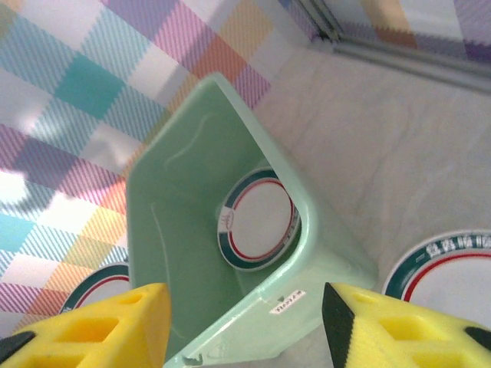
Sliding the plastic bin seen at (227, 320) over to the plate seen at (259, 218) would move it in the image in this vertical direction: up.
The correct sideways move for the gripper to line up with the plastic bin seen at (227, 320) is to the left.
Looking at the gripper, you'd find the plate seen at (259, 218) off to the right in this shot.
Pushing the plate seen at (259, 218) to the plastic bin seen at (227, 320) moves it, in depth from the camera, closer
